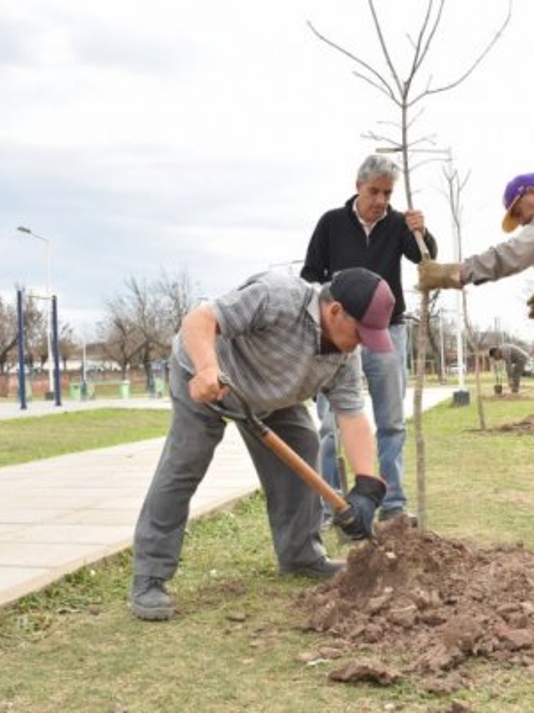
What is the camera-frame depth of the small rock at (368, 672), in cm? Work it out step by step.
Edges: (330, 672), (400, 677)
Actual size across the line of sight ≈ 21.6 cm
Size in pixels = √((400 - 330)² + (677 - 672)²) = 70 px
Focal length ≈ 840 px
Depth = focal length × actual size / size in pixels = 840 × 21.6 / 70 = 259.2 cm
